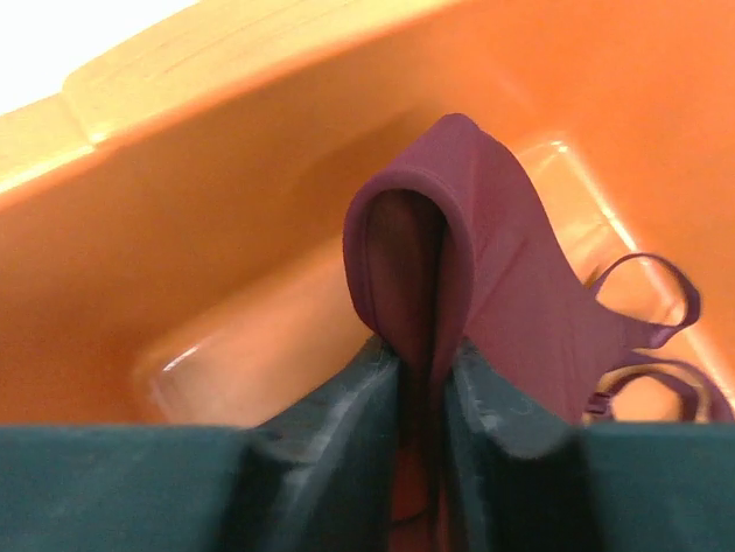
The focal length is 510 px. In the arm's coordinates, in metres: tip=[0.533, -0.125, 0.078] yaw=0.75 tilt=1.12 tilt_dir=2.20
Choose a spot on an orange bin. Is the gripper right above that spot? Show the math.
Orange bin: at (142, 198)
Where the gripper would land: (418, 341)
Error right in the picture ≈ -0.070 m
Error up in the picture ≈ 0.027 m
Picture right, in the arm's axes = (cos(yaw), sin(yaw)) = (cos(0.75), sin(0.75)) = (0.732, 0.682)
Picture up, in the arm's axes = (-sin(yaw), cos(yaw)) = (-0.682, 0.732)
Move = error right · picture right + error up · picture up = -0.070 · (0.732, 0.682) + 0.027 · (-0.682, 0.732) = (-0.070, -0.028) m
Target = tip + move = (0.533, -0.125) + (-0.070, -0.028) = (0.463, -0.153) m
Length of the move = √((-0.070)² + (-0.028)²) = 0.075 m
Lined up (within 0.02 m)? 0.075 ≥ 0.02, so no
